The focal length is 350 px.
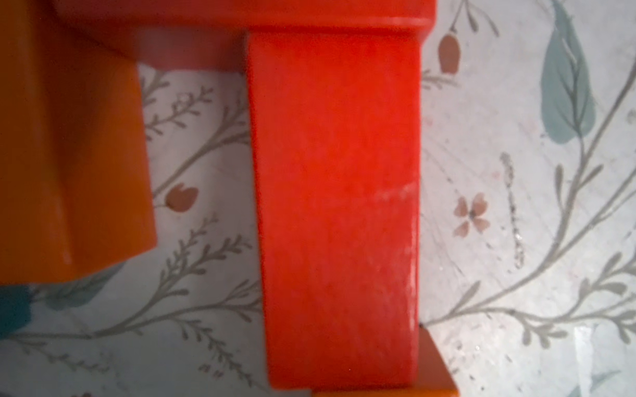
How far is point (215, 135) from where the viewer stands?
0.092 metres

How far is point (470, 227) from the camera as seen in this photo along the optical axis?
3.46 inches

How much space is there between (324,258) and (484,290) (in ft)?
0.174

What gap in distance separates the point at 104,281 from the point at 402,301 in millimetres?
77

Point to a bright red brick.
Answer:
(334, 202)

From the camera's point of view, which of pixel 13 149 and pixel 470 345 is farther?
pixel 470 345

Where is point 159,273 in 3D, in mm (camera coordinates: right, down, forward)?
(-39, 18, 95)

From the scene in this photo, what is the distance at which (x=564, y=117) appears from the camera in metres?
0.084

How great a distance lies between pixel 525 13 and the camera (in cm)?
8.4

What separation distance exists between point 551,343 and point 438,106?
70mm

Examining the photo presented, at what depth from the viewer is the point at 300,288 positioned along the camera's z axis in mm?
63

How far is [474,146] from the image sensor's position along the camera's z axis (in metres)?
0.087

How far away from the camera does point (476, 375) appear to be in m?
0.090

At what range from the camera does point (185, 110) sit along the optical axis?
0.301ft

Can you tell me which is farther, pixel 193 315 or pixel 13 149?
pixel 193 315

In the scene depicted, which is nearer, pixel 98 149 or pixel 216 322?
pixel 98 149

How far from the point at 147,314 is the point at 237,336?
2.3 cm

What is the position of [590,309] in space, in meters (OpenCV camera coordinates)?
(0.078, 0.029, 0.086)
